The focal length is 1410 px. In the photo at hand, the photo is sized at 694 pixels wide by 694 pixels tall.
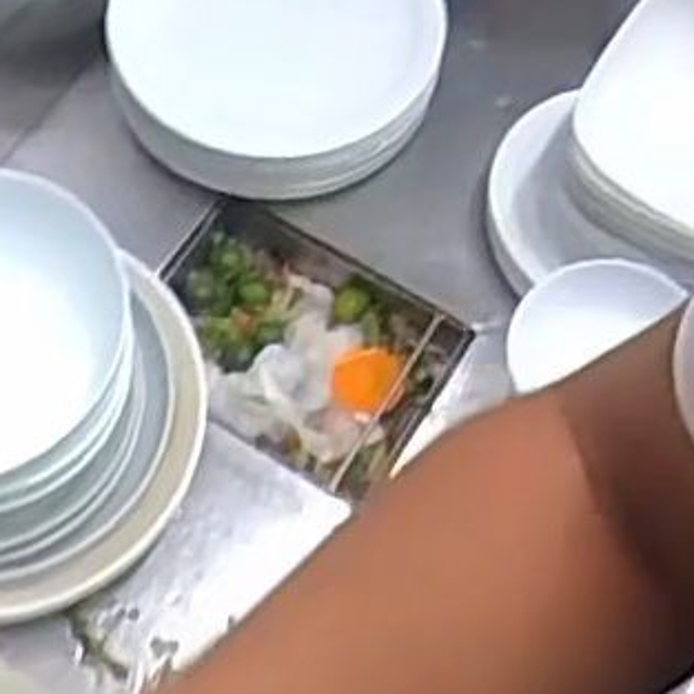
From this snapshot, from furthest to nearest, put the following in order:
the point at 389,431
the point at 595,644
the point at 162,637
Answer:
1. the point at 389,431
2. the point at 162,637
3. the point at 595,644

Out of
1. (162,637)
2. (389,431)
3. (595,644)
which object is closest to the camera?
(595,644)

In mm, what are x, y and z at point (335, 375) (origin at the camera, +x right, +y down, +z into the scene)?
(-8, 19, 970)

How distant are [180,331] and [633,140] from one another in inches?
11.43

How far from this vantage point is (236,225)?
1.011m

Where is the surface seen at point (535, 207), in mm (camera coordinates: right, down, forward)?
(124, -93, 942)

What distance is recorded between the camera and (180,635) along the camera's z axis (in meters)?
0.860

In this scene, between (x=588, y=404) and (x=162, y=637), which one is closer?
(x=588, y=404)

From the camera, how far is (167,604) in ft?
2.846

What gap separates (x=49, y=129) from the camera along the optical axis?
0.992m

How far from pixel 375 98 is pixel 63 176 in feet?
0.751

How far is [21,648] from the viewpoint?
825 millimetres

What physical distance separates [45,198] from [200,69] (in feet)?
0.610

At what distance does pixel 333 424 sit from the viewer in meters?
0.969

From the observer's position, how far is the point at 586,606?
0.409 meters

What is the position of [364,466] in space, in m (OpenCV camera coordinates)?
(0.011, 0.078, 0.943)

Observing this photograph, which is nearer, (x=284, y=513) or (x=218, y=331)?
(x=284, y=513)

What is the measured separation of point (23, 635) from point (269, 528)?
164 millimetres

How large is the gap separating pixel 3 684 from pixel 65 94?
0.566 metres

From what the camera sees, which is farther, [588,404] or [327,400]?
[327,400]

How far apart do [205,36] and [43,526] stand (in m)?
0.358

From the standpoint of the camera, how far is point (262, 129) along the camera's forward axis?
922mm

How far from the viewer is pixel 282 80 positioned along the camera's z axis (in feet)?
3.077
